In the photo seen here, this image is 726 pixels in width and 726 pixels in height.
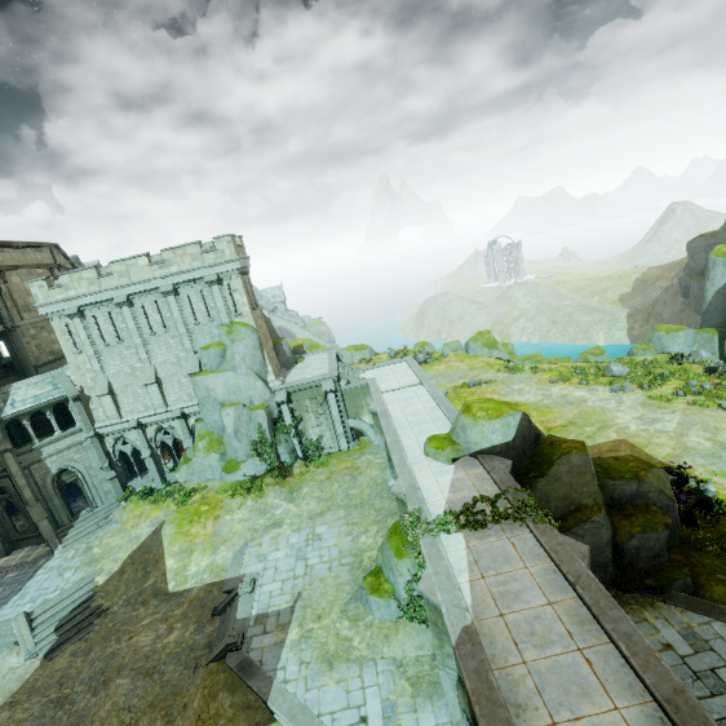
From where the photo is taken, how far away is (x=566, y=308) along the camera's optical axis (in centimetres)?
7077

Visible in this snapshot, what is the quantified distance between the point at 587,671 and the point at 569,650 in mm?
526

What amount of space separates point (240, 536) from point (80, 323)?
59.6 ft

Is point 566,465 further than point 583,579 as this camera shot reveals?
Yes

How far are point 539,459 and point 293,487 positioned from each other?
659 inches

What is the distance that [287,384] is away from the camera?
29869 millimetres

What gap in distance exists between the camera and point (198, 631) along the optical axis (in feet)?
63.3

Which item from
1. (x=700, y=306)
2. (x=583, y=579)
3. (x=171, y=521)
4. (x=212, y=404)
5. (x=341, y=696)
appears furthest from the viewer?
(x=700, y=306)

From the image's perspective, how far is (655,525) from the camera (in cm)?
1620

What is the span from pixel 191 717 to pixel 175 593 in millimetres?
7417

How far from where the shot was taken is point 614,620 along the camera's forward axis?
9790 mm

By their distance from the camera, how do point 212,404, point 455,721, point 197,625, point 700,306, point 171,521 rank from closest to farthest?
point 455,721
point 197,625
point 171,521
point 212,404
point 700,306

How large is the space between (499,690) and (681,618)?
10.1 meters

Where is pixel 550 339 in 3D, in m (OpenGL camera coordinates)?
(30.56, 3.77, -68.26)

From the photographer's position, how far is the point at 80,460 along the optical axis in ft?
95.7

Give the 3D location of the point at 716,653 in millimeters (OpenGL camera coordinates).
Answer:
(11239, -9265, -13249)

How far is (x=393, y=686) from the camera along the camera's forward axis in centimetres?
1423

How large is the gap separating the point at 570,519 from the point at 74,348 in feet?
104

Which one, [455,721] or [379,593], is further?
[379,593]

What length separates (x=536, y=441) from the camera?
61.5ft

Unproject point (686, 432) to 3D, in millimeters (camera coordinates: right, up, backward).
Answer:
(18959, -4104, -24633)

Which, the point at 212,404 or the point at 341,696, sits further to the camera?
the point at 212,404

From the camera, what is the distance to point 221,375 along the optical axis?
92.1 ft
